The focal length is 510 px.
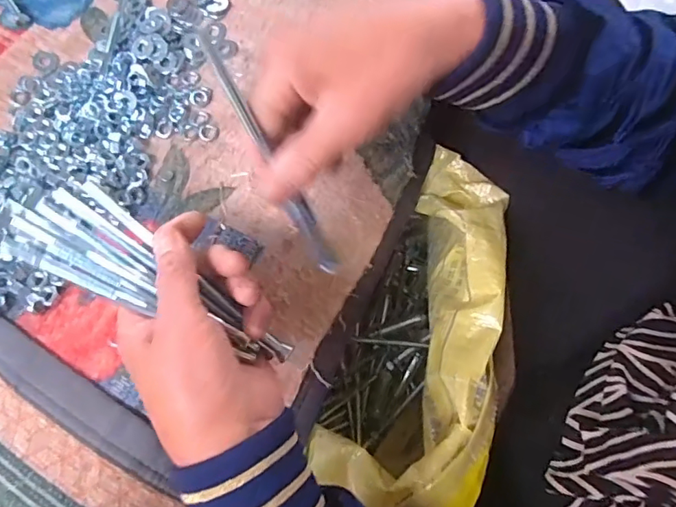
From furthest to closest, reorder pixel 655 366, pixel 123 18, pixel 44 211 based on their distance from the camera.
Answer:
pixel 123 18
pixel 655 366
pixel 44 211

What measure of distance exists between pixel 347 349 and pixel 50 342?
0.29 m

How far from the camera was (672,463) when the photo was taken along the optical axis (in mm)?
256

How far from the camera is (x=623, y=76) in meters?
0.28

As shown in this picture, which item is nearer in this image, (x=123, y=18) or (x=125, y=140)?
(x=125, y=140)

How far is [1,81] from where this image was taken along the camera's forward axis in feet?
1.25

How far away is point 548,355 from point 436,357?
5.10 inches

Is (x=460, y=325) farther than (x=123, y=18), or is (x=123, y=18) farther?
(x=123, y=18)

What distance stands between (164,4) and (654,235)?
430 mm

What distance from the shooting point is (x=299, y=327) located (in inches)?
14.64

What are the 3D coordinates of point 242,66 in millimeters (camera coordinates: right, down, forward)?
(-76, -149, 397)

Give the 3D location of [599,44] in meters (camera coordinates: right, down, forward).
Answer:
(0.135, -0.109, 0.271)

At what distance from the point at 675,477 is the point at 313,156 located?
222 millimetres

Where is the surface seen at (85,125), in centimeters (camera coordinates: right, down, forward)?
(-18.5, -9.4, 36.1)

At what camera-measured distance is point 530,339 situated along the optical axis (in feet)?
1.48

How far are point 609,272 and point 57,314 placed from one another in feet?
1.35

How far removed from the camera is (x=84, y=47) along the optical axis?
399 mm

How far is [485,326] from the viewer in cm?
35.6

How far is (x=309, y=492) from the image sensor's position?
24.6cm

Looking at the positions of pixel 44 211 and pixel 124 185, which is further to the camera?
pixel 124 185

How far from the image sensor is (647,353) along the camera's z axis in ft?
1.15

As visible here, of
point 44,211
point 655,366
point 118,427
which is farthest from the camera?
point 655,366

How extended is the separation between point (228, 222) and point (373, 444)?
0.948ft
